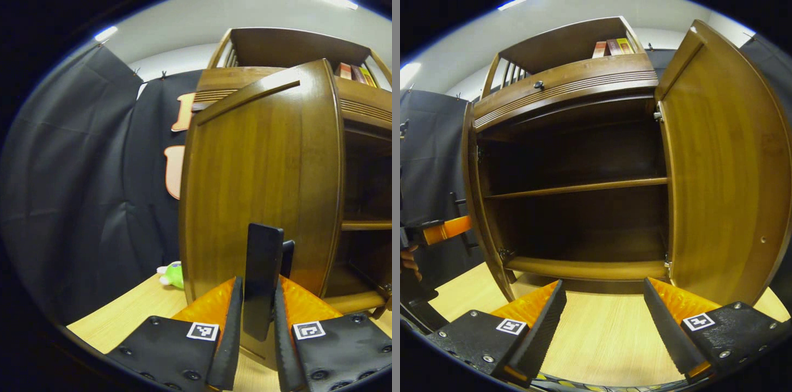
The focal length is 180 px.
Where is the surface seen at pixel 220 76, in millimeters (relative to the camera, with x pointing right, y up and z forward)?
(27, 315, 317)

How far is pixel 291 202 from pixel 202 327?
0.136m

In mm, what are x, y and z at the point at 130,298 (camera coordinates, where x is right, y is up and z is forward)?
(-254, -365, 457)

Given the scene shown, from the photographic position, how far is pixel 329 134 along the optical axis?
3.93 inches

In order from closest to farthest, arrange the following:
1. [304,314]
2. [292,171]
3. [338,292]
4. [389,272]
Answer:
1. [304,314]
2. [292,171]
3. [389,272]
4. [338,292]

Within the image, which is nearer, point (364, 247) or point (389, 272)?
point (389, 272)

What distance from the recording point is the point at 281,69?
263mm

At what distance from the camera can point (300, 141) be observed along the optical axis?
13.3cm

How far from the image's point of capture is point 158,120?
0.988 metres

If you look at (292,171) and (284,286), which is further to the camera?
(292,171)

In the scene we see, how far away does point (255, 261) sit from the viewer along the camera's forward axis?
112mm

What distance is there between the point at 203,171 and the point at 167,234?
794mm

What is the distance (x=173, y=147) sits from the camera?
91.6 cm

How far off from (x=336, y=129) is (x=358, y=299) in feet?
1.720

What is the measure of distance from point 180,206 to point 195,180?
6.8 centimetres

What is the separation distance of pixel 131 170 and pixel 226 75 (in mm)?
801

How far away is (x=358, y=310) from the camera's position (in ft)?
0.634

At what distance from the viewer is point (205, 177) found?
0.293 meters

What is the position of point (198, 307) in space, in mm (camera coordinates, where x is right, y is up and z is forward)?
(-5, -75, 86)

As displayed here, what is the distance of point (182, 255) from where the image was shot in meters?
0.353

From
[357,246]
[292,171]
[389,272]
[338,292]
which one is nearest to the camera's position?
[292,171]

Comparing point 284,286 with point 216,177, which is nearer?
point 284,286

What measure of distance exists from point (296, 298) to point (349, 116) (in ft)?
1.211
